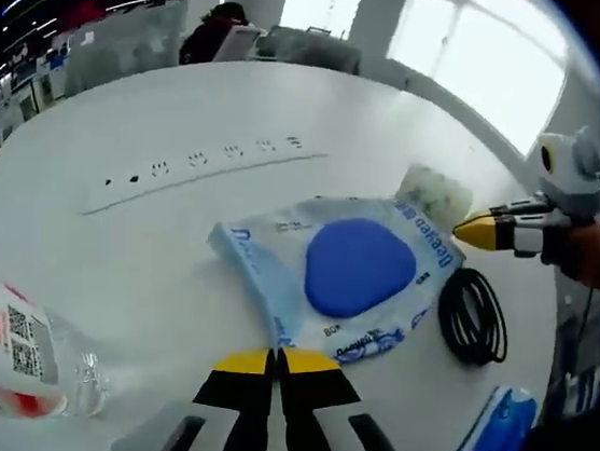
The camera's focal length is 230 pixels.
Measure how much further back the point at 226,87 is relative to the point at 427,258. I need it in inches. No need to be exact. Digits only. 9
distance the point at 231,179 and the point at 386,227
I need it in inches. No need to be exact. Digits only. 7
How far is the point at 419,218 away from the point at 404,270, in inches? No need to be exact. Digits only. 3
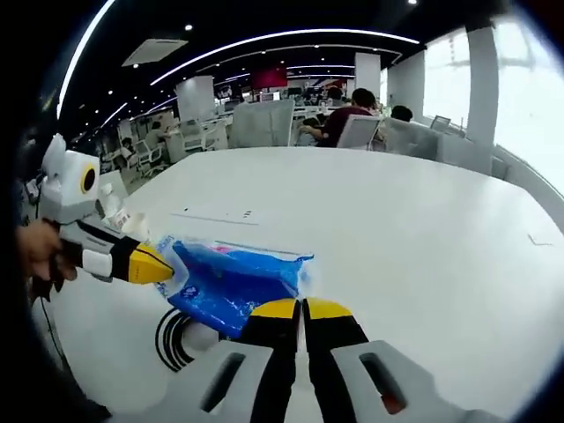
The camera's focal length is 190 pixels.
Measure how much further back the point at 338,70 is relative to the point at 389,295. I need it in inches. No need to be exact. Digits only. 174
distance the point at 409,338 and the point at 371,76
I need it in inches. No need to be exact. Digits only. 231
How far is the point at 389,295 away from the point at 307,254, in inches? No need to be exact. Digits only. 6
